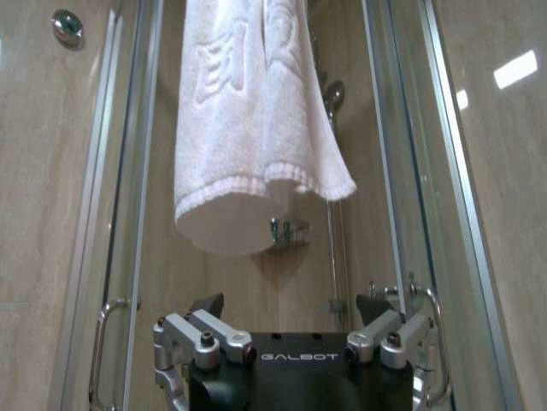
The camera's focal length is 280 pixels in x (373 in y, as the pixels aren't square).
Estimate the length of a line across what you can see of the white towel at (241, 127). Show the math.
Physical span ≈ 21.0 cm
Opposite edges: (178, 127), (329, 127)
Apparent span = 329 - 178 = 151 px
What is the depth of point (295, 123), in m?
0.324
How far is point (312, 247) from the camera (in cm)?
128.5
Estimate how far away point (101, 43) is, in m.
1.042
